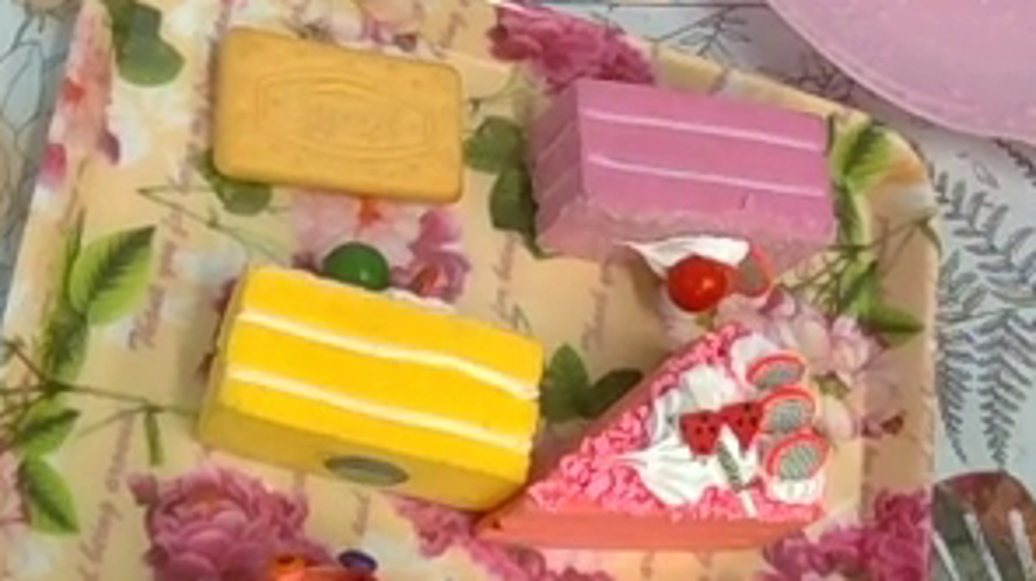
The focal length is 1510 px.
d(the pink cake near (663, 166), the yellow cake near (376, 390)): 90 mm
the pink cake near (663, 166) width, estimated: 33 mm
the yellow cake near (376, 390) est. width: 38 mm
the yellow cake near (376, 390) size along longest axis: 64 mm
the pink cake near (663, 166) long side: 68 mm
